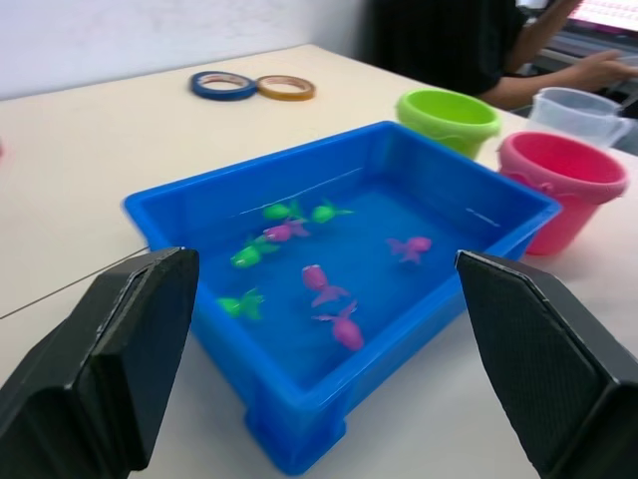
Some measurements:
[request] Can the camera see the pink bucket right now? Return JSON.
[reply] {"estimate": true}
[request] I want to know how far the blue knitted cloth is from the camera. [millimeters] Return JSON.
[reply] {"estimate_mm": null}
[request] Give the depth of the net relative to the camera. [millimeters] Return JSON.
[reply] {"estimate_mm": null}
